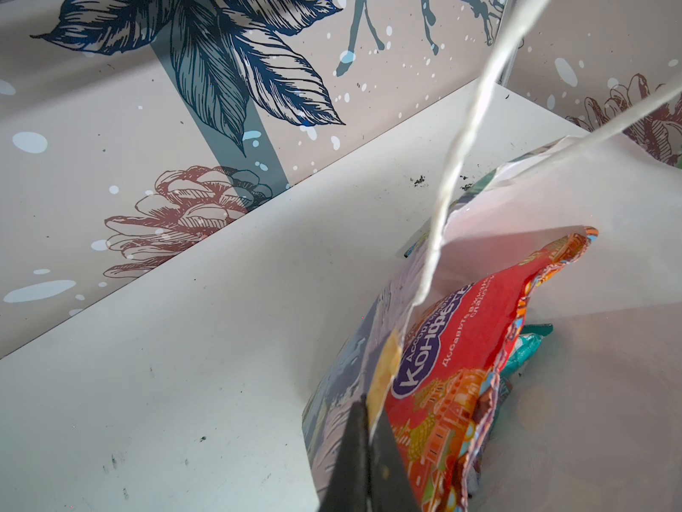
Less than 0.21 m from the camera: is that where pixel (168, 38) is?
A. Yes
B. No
B.
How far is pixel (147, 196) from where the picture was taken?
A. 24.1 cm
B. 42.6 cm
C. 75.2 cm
B.
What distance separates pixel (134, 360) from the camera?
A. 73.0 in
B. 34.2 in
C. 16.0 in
C.
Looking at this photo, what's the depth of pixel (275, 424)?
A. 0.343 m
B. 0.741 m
A.
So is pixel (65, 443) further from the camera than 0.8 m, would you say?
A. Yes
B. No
B.
